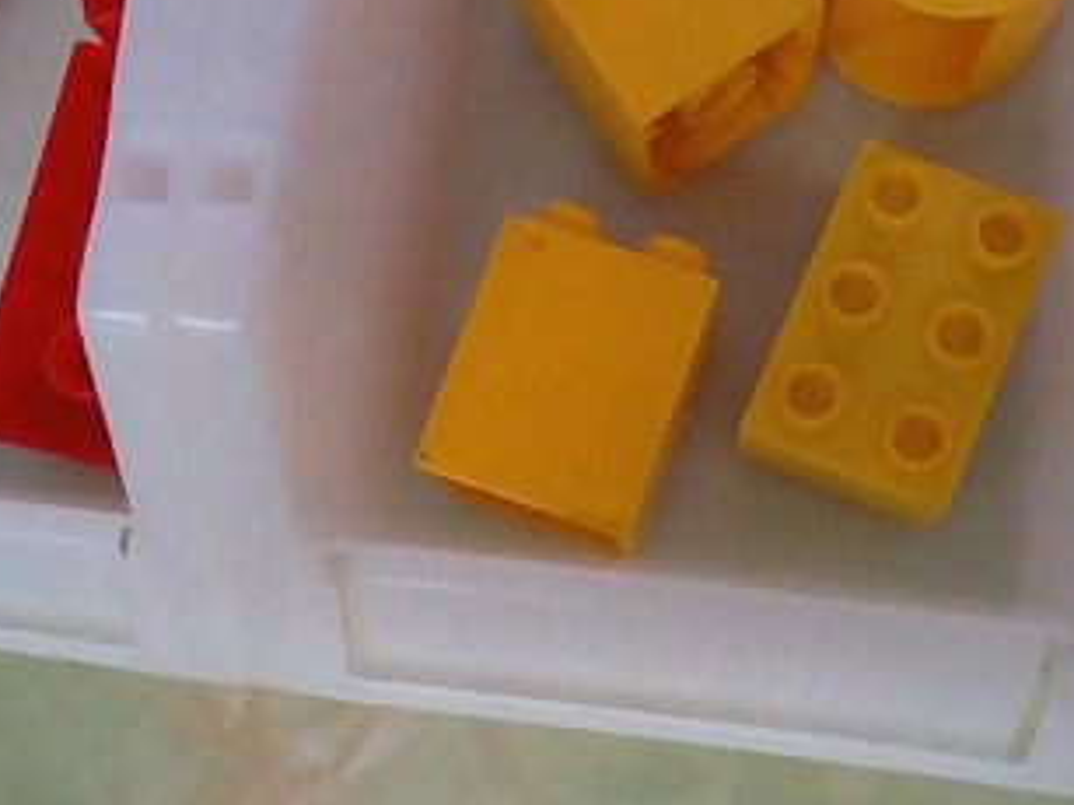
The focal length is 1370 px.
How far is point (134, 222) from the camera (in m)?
0.151
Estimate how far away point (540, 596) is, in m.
0.175
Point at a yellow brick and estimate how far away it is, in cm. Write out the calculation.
Position in the image: (921, 285)
Edges: (835, 488), (964, 177)
Size in the image = √((964 - 835)² + (488 - 177)²) = 337 px
Physical size ≈ 5.0 cm
Distance = focal length × physical size / size in the image = 1370 × 5.0 / 337 = 20.3 cm
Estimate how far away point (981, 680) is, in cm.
17.2
